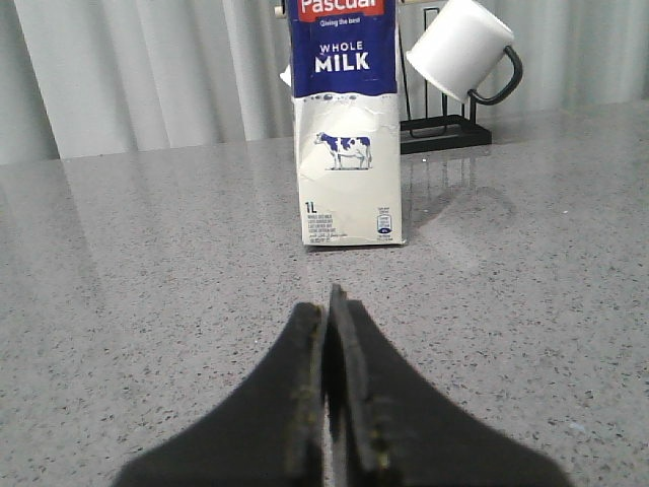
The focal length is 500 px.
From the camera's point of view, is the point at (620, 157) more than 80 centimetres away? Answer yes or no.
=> No.
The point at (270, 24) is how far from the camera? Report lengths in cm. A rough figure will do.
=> 72 centimetres.
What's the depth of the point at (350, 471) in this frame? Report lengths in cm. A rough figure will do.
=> 7 centimetres.
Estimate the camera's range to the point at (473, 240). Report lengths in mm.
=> 362 millimetres.
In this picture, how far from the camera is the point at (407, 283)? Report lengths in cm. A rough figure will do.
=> 32 centimetres.
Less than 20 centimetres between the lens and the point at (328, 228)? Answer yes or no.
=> No.
